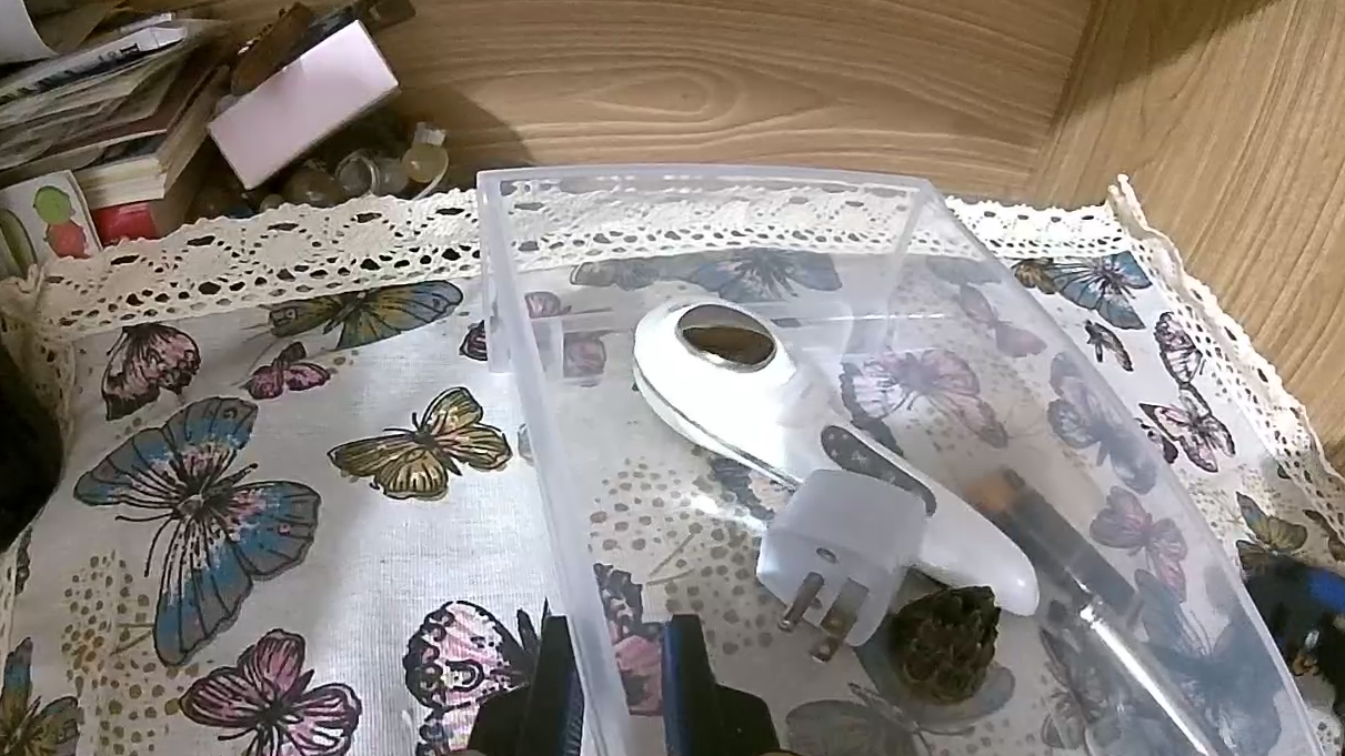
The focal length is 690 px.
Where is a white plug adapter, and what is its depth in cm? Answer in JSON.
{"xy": [835, 553], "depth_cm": 16.4}
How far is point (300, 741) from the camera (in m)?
0.143
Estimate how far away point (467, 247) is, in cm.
24.7
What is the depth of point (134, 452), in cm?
19.0
